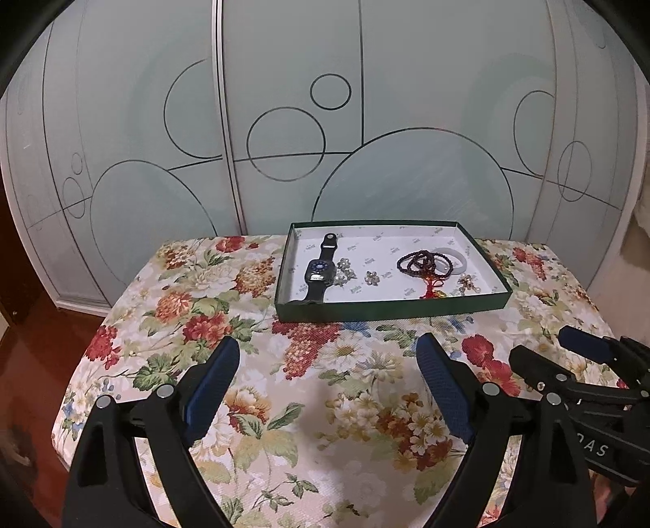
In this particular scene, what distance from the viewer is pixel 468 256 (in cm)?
40.9

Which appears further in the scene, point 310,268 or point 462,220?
point 462,220

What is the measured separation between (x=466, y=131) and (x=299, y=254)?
40.6 cm

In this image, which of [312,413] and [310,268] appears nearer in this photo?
[312,413]

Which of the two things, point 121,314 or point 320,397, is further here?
point 121,314

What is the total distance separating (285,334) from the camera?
0.958 feet

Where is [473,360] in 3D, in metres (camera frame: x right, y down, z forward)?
(0.172, 0.105, 0.246)

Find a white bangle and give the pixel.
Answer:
[453, 260]

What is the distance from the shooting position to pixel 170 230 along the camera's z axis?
0.528 meters

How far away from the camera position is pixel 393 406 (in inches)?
8.44

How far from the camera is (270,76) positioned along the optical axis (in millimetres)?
331

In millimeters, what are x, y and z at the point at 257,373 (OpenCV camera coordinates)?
(-77, 110, 248)

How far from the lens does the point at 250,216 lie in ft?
1.666

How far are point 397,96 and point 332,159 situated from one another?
17.4cm

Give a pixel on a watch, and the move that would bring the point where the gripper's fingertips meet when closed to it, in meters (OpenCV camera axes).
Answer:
(319, 273), offset (-0.012, -0.033, 0.224)

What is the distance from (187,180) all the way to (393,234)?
0.448m

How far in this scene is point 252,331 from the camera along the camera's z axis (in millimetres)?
296

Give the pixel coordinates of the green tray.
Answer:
(390, 311)

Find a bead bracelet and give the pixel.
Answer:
(421, 262)

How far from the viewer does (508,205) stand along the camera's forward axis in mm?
460

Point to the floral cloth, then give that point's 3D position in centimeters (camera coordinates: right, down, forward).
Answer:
[260,431], at (-6.4, 15.1, 19.6)

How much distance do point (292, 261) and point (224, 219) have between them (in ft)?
0.728
